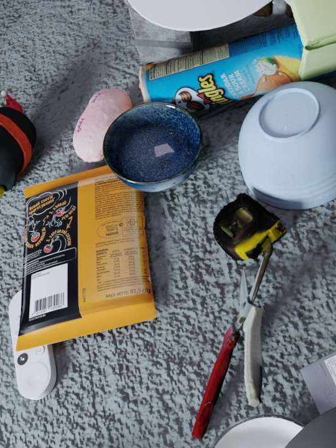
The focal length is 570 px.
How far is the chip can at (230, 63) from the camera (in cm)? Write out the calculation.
Edge pixels: (142, 97), (302, 52)
True span parallel to the image plane ≈ 20.1 cm
Span in the image = √((302 − 142)² + (97 − 52)²) = 166 px
Distance from the camera = focal length × true span / span in the image = 570 × 20.1 / 166 = 69.0 cm
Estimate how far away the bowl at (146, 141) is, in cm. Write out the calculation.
Edge pixels: (102, 146), (202, 146)
True span parallel to the image plane ≈ 11.8 cm
Span in the image = 202 − 102 = 100 px
Distance from the camera = focal length × true span / span in the image = 570 × 11.8 / 100 = 67.3 cm
